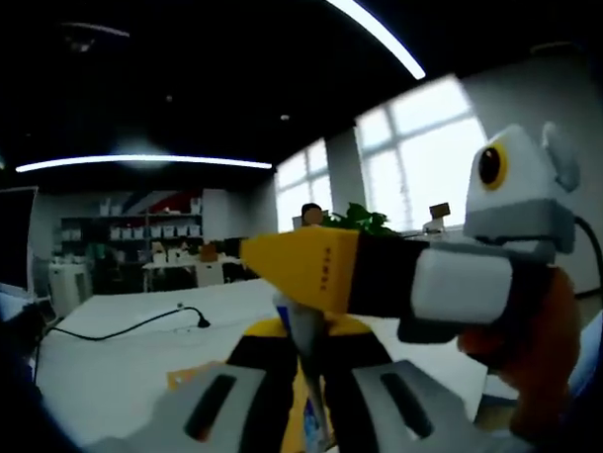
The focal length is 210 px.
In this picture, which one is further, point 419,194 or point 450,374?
point 419,194

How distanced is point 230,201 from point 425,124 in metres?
4.771

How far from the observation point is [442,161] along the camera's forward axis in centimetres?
182.6

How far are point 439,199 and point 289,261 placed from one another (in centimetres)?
241.2

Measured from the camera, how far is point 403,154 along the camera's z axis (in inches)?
87.61

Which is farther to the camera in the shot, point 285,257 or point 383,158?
point 383,158

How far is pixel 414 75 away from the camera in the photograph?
1530 mm

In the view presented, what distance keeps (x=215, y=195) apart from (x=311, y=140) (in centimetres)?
294.6

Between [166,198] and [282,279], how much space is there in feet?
17.895

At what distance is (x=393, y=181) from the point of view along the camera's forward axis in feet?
7.822

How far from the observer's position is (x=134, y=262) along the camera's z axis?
3.521 m

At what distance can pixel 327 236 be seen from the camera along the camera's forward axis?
0.057 m

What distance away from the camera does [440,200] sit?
1.895 meters

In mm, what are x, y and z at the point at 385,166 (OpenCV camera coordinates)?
(1092, -784, 2474)

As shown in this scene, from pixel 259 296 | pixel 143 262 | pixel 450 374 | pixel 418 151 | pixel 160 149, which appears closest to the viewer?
pixel 450 374

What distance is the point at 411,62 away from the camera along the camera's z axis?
134.5cm

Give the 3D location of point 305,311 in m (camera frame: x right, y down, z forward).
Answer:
(0.002, 0.035, 0.080)

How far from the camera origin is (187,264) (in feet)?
8.016

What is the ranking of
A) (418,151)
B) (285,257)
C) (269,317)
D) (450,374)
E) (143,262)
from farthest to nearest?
1. (143,262)
2. (418,151)
3. (269,317)
4. (450,374)
5. (285,257)

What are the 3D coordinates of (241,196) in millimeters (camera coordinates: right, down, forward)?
(-1646, -822, 5474)

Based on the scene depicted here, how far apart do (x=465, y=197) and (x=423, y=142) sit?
2.666ft

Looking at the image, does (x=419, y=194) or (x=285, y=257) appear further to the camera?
(x=419, y=194)

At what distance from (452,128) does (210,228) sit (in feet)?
16.924
